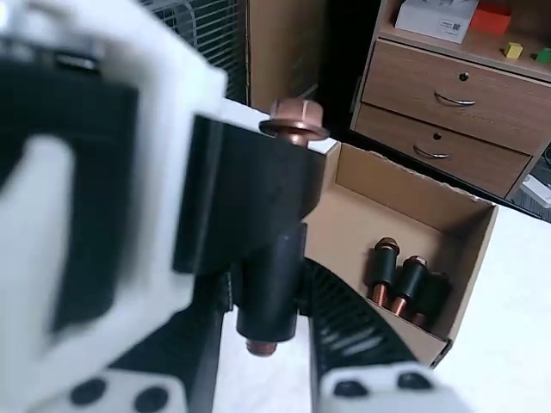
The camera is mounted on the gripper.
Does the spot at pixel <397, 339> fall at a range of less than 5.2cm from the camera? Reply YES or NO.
NO

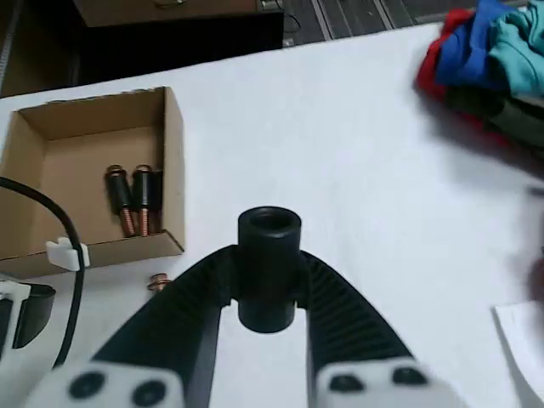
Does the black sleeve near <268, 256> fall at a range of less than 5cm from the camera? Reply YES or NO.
NO

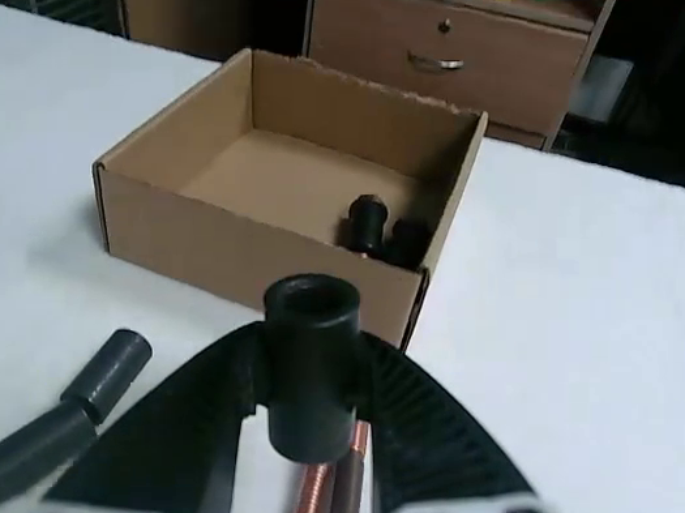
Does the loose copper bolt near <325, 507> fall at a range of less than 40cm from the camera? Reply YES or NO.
YES

